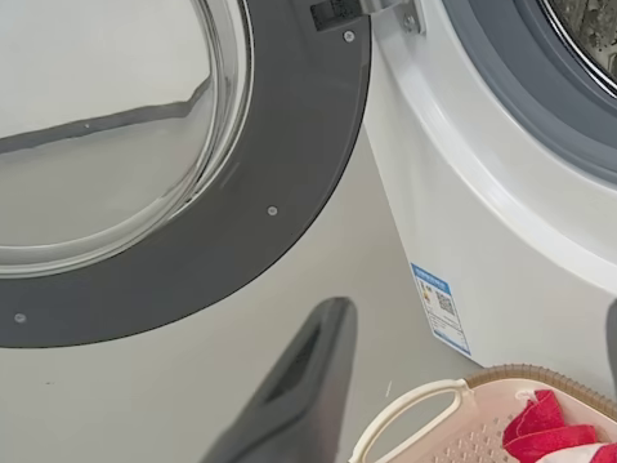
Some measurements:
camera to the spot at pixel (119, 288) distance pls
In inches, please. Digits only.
21.8
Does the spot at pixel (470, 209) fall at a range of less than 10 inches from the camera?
no
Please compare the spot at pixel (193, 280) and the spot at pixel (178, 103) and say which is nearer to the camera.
spot at pixel (178, 103)
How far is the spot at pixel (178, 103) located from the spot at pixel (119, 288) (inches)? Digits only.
6.4
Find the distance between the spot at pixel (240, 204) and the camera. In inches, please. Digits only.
21.3
